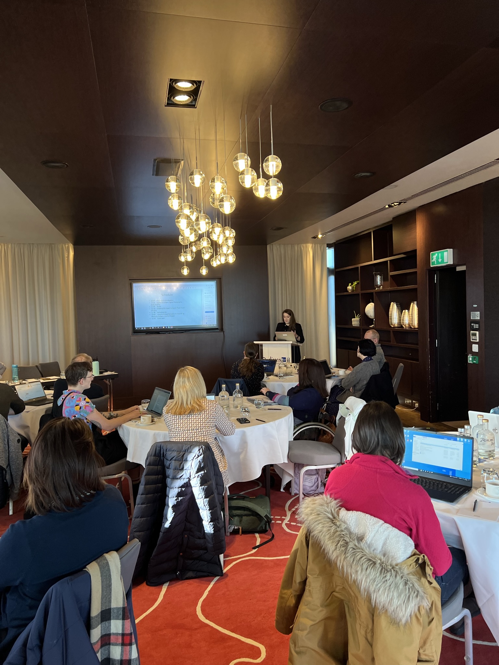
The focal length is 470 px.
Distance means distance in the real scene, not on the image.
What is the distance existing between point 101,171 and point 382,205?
4.63 metres

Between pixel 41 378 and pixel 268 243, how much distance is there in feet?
16.5

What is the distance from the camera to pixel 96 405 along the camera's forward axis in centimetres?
461

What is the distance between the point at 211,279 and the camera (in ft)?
31.3

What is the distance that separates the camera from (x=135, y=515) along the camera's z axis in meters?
2.92

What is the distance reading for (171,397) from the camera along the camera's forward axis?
714 cm

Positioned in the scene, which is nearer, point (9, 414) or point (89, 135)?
point (89, 135)

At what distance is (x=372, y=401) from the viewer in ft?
6.93

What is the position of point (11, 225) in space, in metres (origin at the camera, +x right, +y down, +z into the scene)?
(-4.09, -1.84, 8.07)

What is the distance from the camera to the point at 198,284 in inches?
374

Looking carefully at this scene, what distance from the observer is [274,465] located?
4887 mm

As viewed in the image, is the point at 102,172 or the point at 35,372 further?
the point at 35,372

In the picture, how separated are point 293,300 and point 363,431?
9610 mm

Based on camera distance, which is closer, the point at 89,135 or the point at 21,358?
the point at 89,135

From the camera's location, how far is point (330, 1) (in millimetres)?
2139

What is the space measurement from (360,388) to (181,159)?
330cm

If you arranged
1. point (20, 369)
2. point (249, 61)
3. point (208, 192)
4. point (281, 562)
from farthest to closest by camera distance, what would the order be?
1. point (20, 369)
2. point (208, 192)
3. point (281, 562)
4. point (249, 61)

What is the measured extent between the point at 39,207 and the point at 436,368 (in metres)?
6.13

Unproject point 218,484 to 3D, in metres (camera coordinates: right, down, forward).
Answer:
(-0.20, 0.98, 3.03)

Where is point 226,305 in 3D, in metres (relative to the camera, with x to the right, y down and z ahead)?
(-0.47, -0.55, 9.59)

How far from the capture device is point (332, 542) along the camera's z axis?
60.5 inches

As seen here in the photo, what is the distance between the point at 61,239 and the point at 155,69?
25.7ft

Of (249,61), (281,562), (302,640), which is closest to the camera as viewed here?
(302,640)
